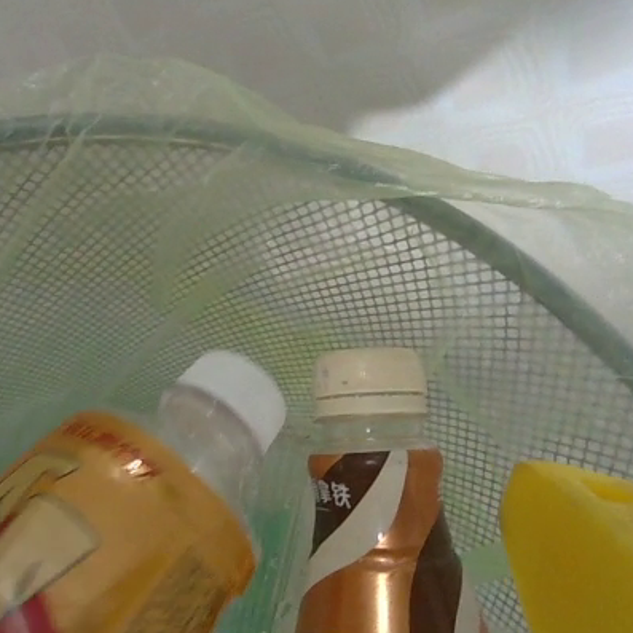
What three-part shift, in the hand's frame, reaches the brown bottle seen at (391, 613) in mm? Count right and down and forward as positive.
+39, +68, +25
